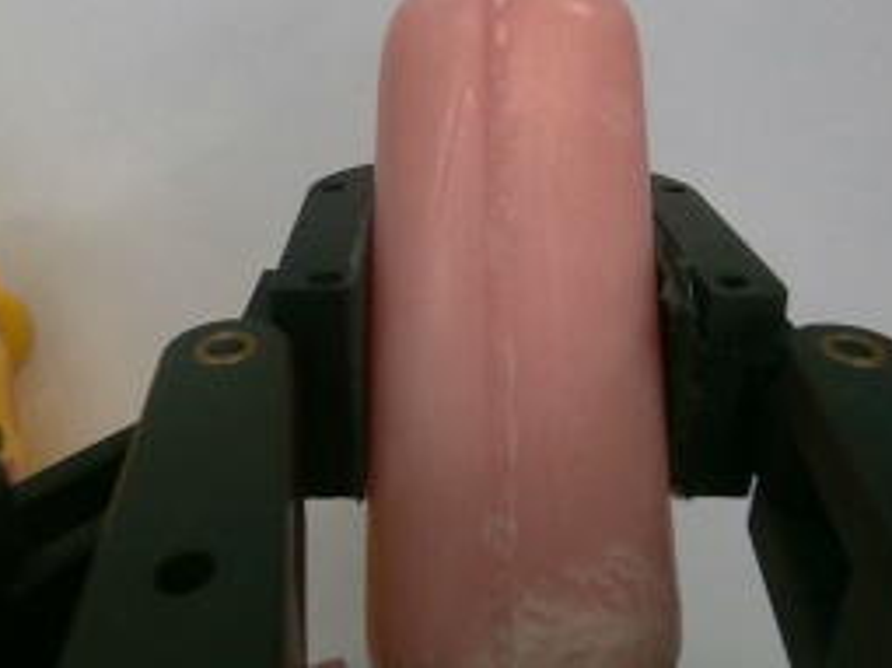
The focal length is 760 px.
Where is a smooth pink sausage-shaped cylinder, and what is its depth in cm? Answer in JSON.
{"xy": [522, 547], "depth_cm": 7.2}
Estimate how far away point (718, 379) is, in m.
0.079
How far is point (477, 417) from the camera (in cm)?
7.6
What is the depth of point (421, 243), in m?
0.082
